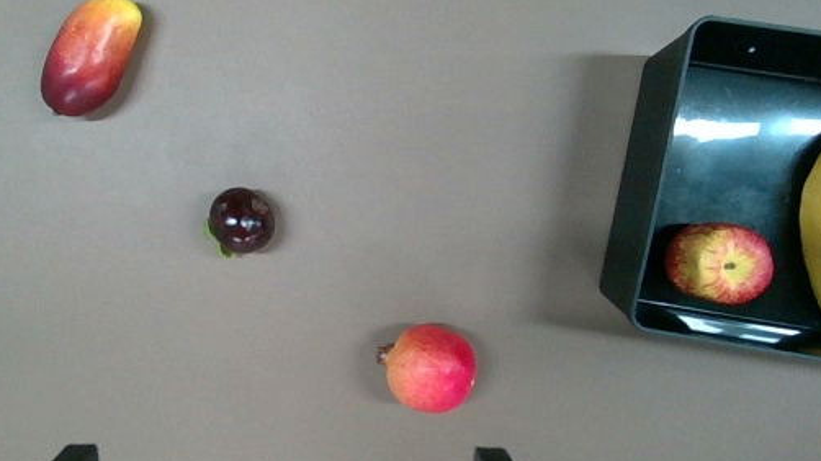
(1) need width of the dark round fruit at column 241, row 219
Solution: 60 mm
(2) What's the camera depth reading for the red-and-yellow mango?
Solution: 556 mm
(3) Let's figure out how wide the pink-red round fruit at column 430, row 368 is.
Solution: 81 mm
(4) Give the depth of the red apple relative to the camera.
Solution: 514 mm
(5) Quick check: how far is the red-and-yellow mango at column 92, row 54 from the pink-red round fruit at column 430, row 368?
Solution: 403 mm
